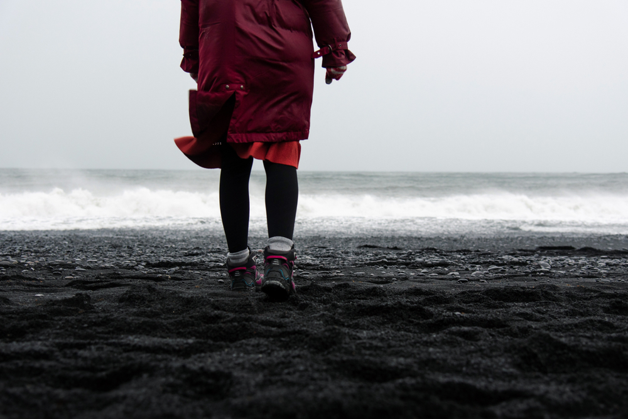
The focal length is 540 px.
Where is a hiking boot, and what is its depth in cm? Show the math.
Location: (278, 274)
Opposite edges: (276, 300), (280, 251)
Size in pixels = √((280 - 276)² + (300 - 251)²) = 49 px
True size ≈ 15.9 cm
Depth = focal length × true size / size in pixels = 540 × 15.9 / 49 = 175.2 cm
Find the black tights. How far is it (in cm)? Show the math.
Location: (239, 198)
Opposite edges: (223, 145), (291, 239)
Size in pixels = √((291 - 223)² + (239 - 145)²) = 116 px
True size ≈ 41.6 cm
Depth = focal length × true size / size in pixels = 540 × 41.6 / 116 = 193.7 cm
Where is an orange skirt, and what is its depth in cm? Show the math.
Location: (242, 150)
Opposite edges: (179, 149), (300, 153)
Size in pixels = √((300 - 179)² + (153 - 149)²) = 121 px
True size ≈ 41.4 cm
Depth = focal length × true size / size in pixels = 540 × 41.4 / 121 = 184.8 cm
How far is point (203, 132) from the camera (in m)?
1.878
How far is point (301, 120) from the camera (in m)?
1.846
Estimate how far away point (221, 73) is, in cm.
179.0
